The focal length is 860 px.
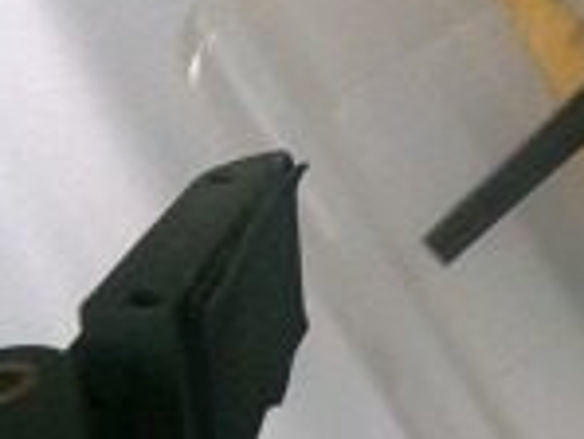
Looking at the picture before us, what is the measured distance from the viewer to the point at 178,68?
335mm

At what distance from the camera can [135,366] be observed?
0.248ft

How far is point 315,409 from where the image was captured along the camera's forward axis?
311 mm

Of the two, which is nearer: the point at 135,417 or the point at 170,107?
the point at 135,417

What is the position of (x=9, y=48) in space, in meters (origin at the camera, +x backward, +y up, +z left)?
(-0.344, 0.064, 0.102)

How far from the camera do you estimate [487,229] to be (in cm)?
29.9

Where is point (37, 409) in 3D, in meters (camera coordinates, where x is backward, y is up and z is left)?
(-0.072, -0.015, 0.019)

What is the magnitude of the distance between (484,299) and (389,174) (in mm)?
58

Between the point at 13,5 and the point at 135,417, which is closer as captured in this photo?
the point at 135,417

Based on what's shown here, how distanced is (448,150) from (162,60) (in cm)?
11.3

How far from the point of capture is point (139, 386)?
0.076m

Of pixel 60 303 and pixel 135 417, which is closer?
pixel 135 417

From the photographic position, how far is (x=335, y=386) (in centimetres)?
31.1

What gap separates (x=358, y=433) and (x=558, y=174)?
11.9cm

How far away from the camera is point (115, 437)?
78 mm

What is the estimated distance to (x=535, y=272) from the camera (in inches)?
12.02

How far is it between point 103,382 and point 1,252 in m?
0.271
